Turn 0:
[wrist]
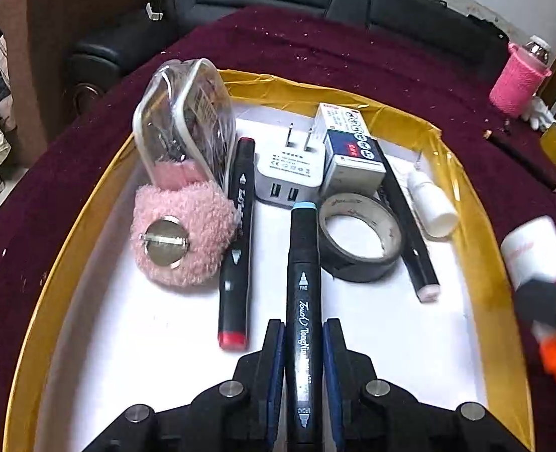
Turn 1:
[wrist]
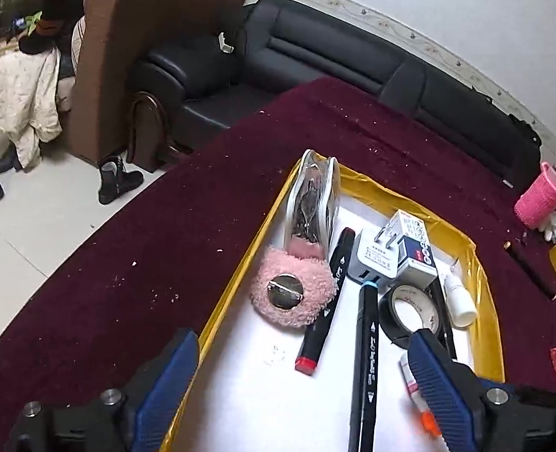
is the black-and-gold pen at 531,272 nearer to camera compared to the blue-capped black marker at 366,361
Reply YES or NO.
NO
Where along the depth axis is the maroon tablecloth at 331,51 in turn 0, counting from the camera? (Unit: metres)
roughly 0.418 m
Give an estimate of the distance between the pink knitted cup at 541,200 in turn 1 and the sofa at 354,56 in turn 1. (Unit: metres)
roughly 1.138 m
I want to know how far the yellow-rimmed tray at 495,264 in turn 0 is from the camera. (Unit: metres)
roughly 0.149 m
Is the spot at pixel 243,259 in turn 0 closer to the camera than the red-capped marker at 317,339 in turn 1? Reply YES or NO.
YES
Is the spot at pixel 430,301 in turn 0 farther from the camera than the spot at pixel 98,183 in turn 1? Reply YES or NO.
NO
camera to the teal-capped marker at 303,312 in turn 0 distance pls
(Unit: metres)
roughly 0.118 m
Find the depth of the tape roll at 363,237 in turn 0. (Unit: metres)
roughly 0.191 m
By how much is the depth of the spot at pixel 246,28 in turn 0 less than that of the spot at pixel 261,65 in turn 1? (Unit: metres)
0.955 m
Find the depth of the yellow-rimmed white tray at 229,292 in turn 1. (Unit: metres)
roughly 0.169 m
